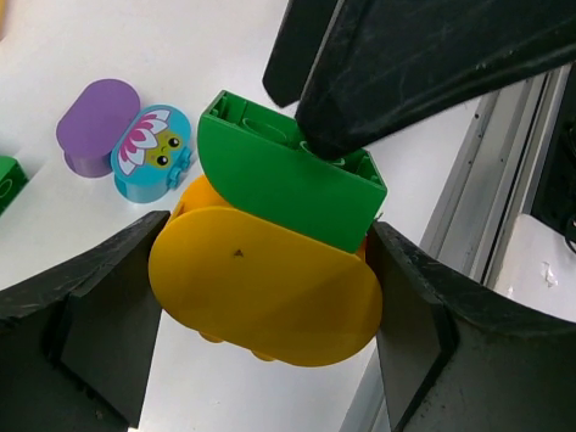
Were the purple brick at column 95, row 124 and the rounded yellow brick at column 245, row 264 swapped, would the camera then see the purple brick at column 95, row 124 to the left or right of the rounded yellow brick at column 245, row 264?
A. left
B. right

B.

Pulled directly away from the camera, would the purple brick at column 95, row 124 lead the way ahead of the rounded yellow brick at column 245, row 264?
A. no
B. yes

B.

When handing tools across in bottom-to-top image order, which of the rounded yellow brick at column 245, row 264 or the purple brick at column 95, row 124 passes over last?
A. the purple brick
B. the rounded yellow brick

A.

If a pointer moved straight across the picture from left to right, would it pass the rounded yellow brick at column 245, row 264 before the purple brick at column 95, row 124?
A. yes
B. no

B.

